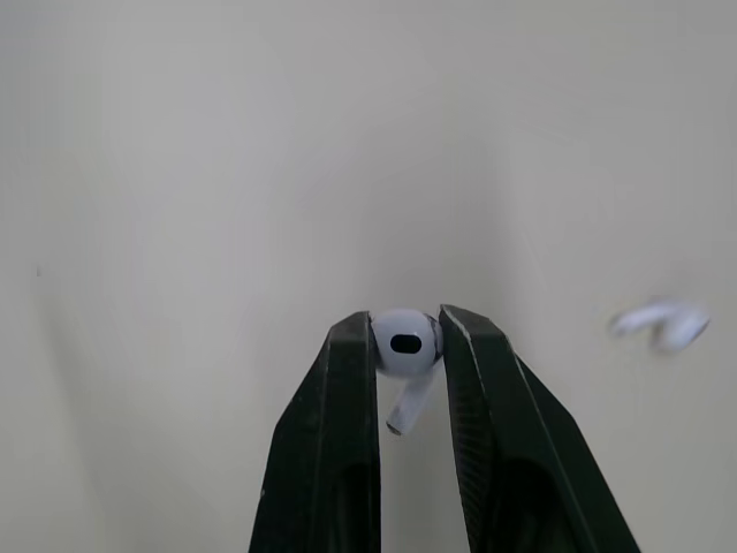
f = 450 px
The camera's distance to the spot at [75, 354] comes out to 5.7 inches.
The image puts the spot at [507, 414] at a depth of 2.6 inches.
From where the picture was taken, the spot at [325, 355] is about 3.1 inches away.
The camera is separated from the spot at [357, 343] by 3.2 inches.
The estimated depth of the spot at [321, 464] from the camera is 2.4 inches.
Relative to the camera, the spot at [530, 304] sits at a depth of 6.2 inches.
